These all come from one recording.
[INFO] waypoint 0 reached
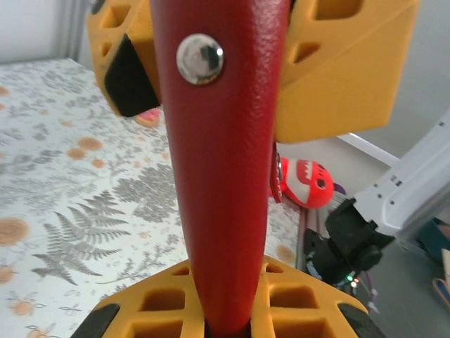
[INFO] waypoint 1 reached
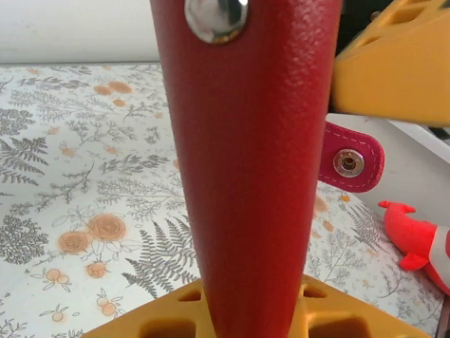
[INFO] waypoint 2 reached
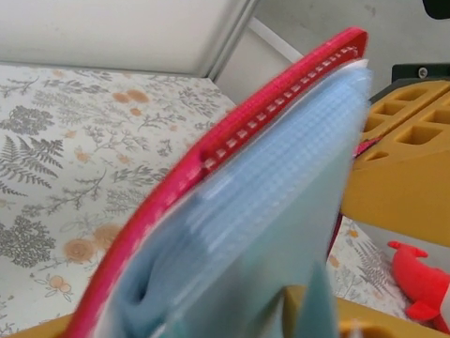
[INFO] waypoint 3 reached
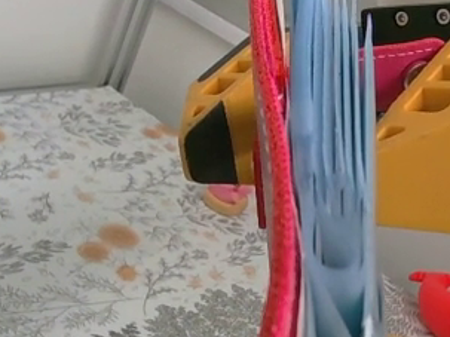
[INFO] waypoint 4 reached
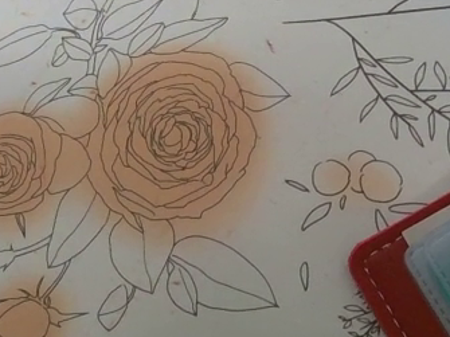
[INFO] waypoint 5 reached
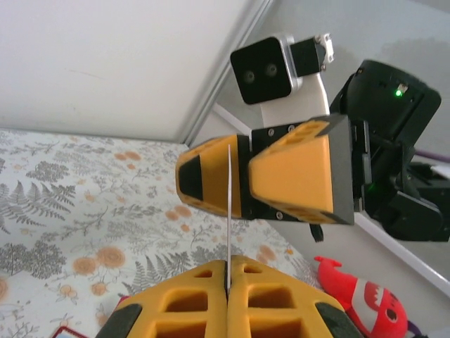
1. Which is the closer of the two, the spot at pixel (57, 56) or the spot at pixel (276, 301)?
spot at pixel (276, 301)
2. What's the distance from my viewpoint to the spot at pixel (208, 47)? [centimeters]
83.2
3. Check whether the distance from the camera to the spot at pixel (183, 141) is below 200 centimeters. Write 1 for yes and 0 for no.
1
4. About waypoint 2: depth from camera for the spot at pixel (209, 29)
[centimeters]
87.7
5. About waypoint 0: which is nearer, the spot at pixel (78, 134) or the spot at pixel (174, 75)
spot at pixel (174, 75)
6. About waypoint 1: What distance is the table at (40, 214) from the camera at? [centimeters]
40.0
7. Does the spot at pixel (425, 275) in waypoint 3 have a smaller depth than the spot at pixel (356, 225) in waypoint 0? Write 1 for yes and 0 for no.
0
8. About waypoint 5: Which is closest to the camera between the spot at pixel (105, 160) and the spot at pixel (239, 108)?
spot at pixel (105, 160)
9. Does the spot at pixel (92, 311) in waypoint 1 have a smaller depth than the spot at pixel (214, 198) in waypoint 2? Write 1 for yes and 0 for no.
0
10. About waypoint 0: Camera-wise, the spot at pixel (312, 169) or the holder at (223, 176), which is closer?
holder at (223, 176)
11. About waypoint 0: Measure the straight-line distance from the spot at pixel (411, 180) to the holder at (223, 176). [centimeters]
38.9
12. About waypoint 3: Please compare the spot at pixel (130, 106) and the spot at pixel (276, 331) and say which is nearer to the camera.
spot at pixel (276, 331)
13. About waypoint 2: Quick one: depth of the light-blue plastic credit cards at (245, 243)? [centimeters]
7.1
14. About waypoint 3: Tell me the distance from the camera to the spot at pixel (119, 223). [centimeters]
63.6
